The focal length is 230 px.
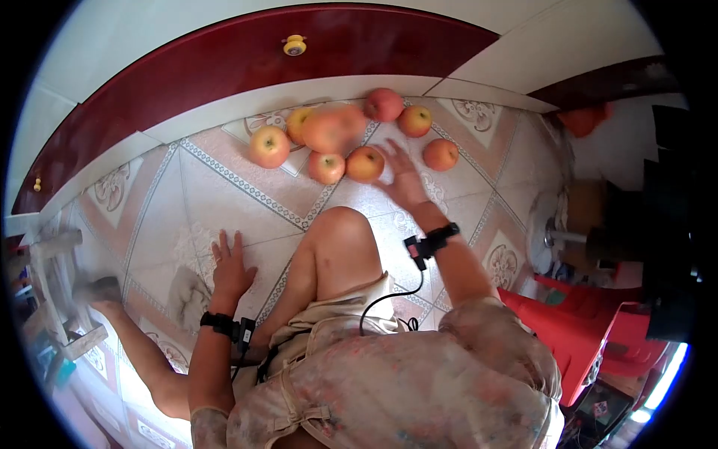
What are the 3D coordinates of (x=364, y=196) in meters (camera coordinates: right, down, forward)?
(0.022, -0.065, 0.564)

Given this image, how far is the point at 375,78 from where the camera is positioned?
0.48 metres

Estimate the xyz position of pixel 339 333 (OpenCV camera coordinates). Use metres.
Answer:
(-0.028, 0.192, 0.369)

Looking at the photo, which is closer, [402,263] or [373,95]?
[373,95]

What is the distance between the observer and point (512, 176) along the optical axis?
69.6 centimetres

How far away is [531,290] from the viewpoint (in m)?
0.75

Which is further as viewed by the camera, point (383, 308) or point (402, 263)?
point (402, 263)

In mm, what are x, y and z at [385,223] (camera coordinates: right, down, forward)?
(76, 3, 586)

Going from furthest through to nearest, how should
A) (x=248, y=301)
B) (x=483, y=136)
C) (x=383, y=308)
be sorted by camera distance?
(x=483, y=136) > (x=248, y=301) > (x=383, y=308)

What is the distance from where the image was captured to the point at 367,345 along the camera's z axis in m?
0.23

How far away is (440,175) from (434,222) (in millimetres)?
265

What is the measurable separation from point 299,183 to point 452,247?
365mm

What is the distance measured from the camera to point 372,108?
1.653ft

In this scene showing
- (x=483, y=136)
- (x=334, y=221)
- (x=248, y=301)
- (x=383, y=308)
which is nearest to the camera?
(x=334, y=221)

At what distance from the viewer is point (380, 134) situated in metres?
0.55

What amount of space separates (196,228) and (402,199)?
49.4 cm

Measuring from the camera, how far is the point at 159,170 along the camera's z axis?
43.6 centimetres

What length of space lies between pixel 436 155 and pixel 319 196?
30.9cm

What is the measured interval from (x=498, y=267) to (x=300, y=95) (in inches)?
31.91

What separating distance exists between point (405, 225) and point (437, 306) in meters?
0.28

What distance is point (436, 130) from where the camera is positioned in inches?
23.50

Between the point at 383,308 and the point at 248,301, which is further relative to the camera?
the point at 248,301

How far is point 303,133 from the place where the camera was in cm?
44.9
